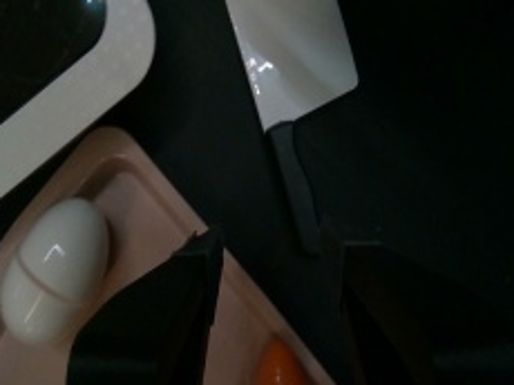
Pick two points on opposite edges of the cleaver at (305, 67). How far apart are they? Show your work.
Actual size ≈ 5.0 cm
Edges: (251, 83), (352, 54)
Size in pixels = √((352 - 251)² + (83 - 54)²) = 105 px
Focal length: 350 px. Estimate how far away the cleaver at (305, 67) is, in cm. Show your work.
Distance = focal length · actual size / size in pixels = 350 · 5.0 / 105 = 16.7 cm
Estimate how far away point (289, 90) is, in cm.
16.6
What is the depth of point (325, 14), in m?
0.167
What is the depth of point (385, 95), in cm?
17.0
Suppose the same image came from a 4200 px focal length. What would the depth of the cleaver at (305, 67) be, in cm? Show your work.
Distance = focal length · actual size / size in pixels = 4200 · 5.0 / 105 = 200.0 cm
